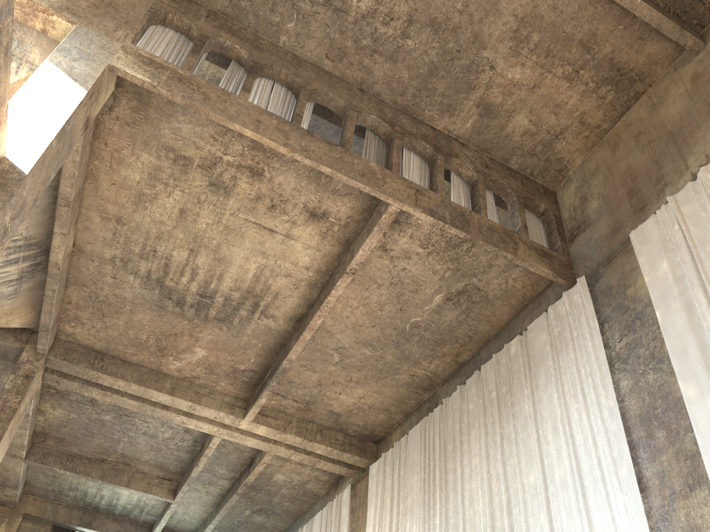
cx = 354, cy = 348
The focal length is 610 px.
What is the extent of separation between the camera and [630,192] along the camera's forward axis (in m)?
10.1

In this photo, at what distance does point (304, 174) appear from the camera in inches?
389

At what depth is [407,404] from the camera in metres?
14.5

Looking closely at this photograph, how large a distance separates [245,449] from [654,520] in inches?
449

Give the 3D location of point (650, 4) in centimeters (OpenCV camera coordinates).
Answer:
(452, -528, 935)

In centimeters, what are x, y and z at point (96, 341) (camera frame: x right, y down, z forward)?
(-575, -16, 1356)

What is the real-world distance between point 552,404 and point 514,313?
270cm

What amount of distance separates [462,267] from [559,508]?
457 cm

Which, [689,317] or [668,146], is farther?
[668,146]

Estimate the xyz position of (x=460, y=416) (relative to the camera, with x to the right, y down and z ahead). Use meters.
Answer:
(2.12, 1.38, 12.27)

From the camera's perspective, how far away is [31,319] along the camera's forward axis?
12955mm

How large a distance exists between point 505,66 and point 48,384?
12.5m

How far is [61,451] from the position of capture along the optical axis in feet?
57.6

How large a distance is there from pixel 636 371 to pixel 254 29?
8259 millimetres

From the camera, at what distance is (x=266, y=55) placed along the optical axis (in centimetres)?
1010

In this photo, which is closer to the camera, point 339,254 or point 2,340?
point 339,254

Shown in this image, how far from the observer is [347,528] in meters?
15.5

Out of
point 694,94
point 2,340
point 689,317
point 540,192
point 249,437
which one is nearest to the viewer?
point 689,317

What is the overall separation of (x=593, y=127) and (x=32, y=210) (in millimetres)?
10093

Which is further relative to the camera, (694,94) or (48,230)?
(48,230)

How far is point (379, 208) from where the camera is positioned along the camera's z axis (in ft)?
32.9

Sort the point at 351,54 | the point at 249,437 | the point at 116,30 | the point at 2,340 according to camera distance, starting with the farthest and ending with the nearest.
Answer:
the point at 249,437, the point at 2,340, the point at 351,54, the point at 116,30

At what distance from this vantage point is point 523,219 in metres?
11.0
